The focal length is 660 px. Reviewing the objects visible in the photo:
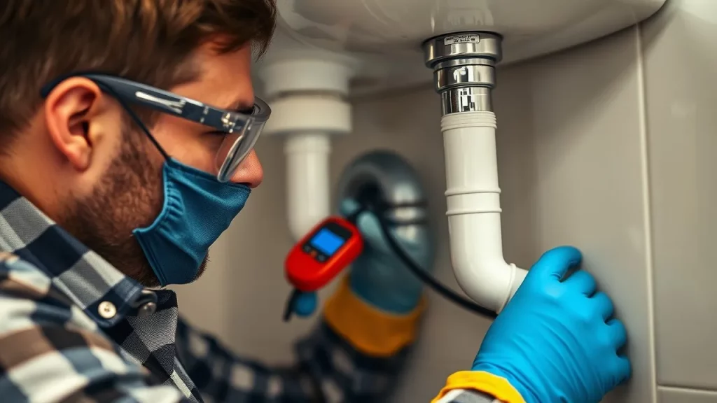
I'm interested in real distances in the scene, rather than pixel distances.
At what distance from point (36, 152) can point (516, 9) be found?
0.45 m

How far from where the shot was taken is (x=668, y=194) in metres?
0.66

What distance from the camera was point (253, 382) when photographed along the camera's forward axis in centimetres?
95

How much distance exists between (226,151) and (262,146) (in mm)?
501

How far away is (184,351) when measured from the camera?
93 centimetres

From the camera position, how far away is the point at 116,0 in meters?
0.54

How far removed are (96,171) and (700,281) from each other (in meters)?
0.57

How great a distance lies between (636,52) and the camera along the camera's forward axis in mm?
686

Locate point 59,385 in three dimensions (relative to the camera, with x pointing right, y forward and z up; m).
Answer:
(-0.19, 0.43, -0.12)

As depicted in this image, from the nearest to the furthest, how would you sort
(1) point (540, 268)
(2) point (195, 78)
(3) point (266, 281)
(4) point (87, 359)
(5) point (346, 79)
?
(4) point (87, 359)
(2) point (195, 78)
(1) point (540, 268)
(5) point (346, 79)
(3) point (266, 281)

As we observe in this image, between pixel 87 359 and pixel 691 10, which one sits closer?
pixel 87 359

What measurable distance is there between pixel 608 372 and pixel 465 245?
0.64ft

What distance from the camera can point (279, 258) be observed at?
1106 millimetres

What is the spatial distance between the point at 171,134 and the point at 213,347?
472mm

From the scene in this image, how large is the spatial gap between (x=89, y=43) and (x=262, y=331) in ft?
2.25

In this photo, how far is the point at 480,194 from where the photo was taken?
27.5 inches

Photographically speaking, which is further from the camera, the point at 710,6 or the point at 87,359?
the point at 710,6

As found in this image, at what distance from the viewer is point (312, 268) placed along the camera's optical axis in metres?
0.86

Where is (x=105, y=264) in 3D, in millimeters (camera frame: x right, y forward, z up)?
(-213, 554, -53)

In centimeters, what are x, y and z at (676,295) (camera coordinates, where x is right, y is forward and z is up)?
(32, 66, -9)

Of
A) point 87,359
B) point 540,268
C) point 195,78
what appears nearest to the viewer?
point 87,359

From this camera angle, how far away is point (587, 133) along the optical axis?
0.73 metres

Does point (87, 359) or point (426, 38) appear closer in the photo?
point (87, 359)
